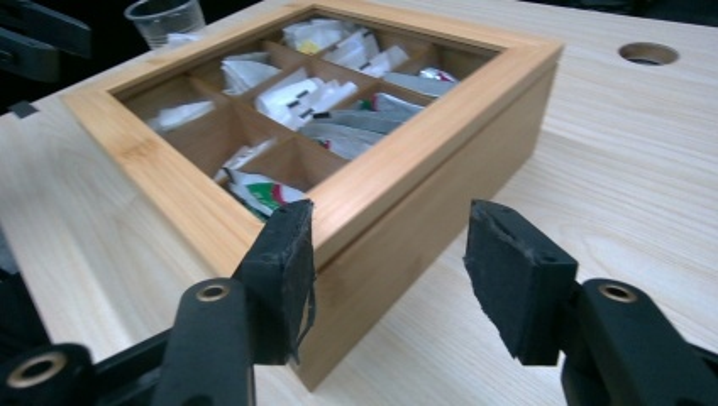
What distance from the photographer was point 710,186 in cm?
24.0

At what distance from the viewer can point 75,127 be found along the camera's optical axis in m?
0.401

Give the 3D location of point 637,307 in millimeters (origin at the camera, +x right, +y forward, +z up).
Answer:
(47, 62, -18)

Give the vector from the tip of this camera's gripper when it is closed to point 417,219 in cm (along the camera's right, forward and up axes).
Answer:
(2.0, 6.8, -0.2)

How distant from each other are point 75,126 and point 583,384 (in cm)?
50.2

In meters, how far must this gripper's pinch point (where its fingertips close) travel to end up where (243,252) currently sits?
0.052

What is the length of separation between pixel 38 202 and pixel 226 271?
32.1 cm

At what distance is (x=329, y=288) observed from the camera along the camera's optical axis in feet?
0.488

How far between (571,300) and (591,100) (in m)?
0.317

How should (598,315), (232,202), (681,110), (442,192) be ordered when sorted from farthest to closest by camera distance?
(681,110) → (442,192) → (232,202) → (598,315)

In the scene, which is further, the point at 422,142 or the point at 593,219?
the point at 593,219

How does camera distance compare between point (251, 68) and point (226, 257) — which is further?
point (251, 68)

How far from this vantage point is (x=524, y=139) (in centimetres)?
24.8

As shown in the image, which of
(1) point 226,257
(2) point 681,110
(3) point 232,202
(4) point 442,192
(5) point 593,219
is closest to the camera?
(1) point 226,257

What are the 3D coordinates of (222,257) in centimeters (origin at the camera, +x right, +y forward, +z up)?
(-4.6, 12.4, -1.9)

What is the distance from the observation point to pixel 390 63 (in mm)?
281

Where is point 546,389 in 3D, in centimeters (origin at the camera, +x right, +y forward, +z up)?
(8.8, 17.1, -8.8)

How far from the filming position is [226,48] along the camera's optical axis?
0.951ft

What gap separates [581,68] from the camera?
35.6 centimetres

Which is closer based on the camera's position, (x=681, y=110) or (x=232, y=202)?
(x=232, y=202)

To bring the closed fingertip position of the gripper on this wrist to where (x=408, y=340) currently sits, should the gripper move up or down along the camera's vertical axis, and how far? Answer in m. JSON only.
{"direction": "down", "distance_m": 0.067}

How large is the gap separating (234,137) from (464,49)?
0.171 m

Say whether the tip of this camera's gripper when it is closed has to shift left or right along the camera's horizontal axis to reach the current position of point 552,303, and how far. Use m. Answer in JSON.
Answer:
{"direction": "right", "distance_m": 0.029}

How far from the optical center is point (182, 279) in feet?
0.790

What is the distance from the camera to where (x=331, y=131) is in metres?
0.204

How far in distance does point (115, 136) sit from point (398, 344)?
188mm

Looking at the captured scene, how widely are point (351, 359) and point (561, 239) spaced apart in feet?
0.480
